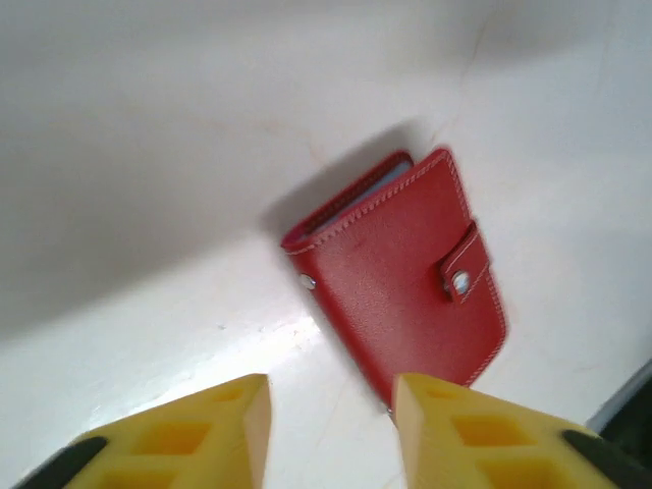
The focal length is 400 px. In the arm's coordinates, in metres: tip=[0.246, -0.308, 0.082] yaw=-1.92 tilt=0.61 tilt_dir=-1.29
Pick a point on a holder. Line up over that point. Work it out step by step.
Holder: pixel (408, 275)
Spot straight below the gripper: (246, 320)
Offset right in the image ≈ 0.061 m
Offset up in the image ≈ 0.015 m
Image right, in the arm's axes = (cos(yaw), sin(yaw)) = (cos(-1.92), sin(-1.92)) = (-0.342, -0.940)
Image up, in the arm's axes = (-sin(yaw), cos(yaw)) = (0.940, -0.342)
Move = offset right × image right + offset up × image up = 0.061 × (-0.342, -0.940) + 0.015 × (0.940, -0.342) = (-0.007, -0.062) m
Goal = tip + move = (0.246, -0.308) + (-0.007, -0.062) = (0.239, -0.370) m
Distance to move = √((-0.007)² + (-0.062)²) = 0.062 m
Lined up before moving (within 0.02 m)? 0.062 ≥ 0.02, so no
